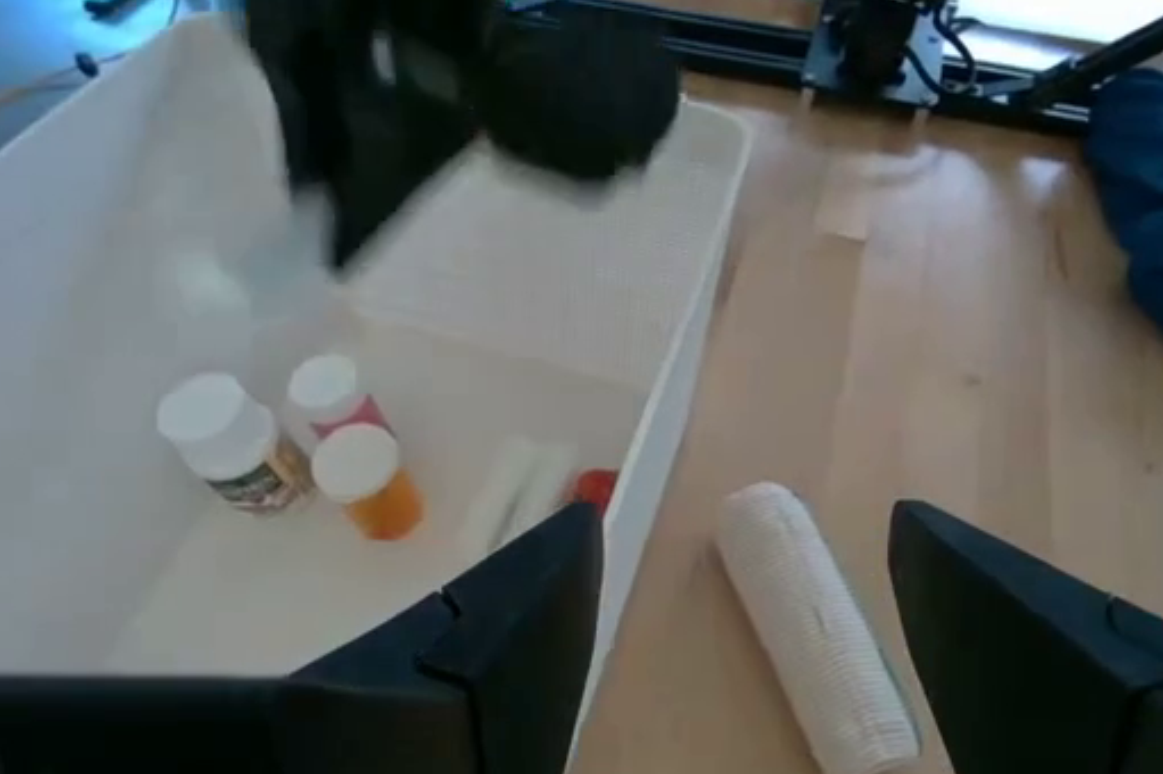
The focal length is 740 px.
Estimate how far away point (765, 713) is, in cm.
40.1
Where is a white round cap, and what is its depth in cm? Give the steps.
Location: (356, 458)
Opposite edges: (324, 493), (386, 432)
Apparent span = sqrt((386 - 324)^2 + (493 - 432)^2) = 87 px
True span: about 4.6 cm
Depth = focal length * true span / apparent span = 740 * 4.6 / 87 = 39.1 cm
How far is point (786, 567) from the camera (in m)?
0.396
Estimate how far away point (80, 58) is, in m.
2.114
